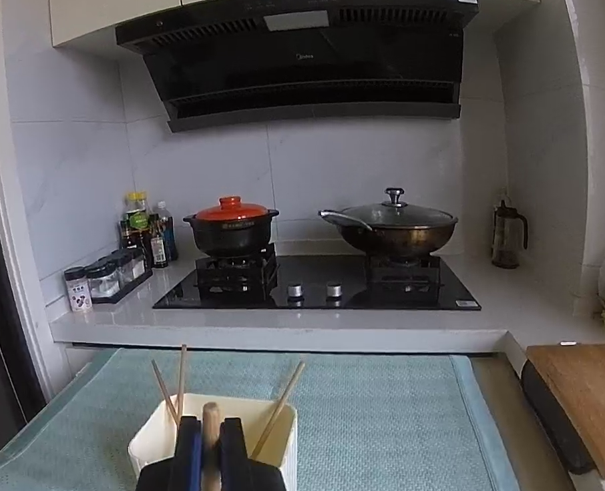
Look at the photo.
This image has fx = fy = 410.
point (168,183) depth from viewpoint: 1.337m
camera depth of point (201,330): 0.800m
camera-nearest of point (354,139) and point (55,465): point (55,465)
viewer distance to point (445,197): 1.270m
